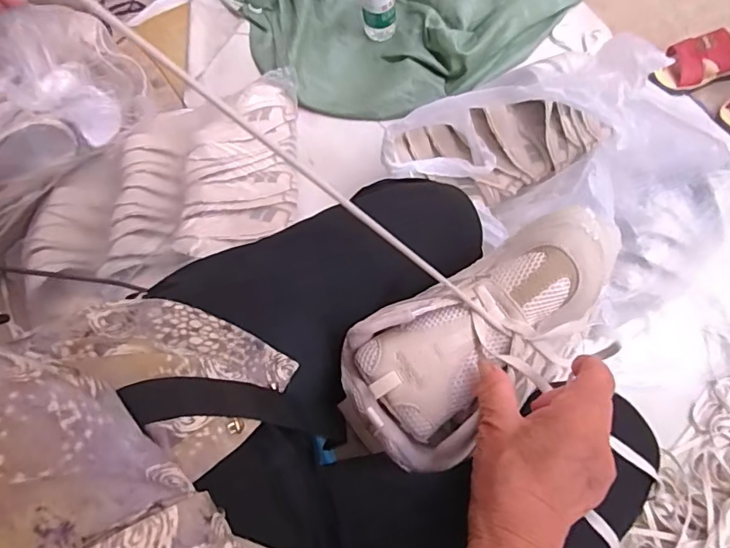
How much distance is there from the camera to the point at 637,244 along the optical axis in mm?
641

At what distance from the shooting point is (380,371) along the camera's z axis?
0.361 m

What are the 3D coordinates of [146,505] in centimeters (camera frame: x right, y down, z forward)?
(-8.3, 8.8, 19.6)

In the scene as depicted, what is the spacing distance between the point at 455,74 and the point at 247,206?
460 mm

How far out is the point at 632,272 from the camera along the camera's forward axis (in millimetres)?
637

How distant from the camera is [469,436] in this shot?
330 millimetres

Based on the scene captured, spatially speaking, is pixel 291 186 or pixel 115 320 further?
pixel 291 186

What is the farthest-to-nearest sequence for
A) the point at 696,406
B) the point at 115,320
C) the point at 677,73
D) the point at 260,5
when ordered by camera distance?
the point at 260,5 → the point at 677,73 → the point at 696,406 → the point at 115,320

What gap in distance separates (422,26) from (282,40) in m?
0.273

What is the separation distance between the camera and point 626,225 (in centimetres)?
65.0

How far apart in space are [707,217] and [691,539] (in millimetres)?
416

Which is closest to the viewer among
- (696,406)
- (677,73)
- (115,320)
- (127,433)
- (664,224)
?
(127,433)

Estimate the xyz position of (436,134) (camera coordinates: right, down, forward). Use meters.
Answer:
(0.105, -0.205, 0.751)

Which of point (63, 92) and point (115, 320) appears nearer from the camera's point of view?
point (115, 320)

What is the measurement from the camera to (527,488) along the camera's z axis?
26.7cm

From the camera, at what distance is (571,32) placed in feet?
3.286

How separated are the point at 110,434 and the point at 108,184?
67.4cm

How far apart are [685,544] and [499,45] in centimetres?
84.5

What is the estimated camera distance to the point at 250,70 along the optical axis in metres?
1.039

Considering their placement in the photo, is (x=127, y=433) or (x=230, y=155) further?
(x=230, y=155)

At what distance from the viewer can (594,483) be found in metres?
0.279

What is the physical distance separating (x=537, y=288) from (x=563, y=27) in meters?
0.849

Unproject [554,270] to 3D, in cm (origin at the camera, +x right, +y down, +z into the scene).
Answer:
(13.1, -0.2, 35.4)
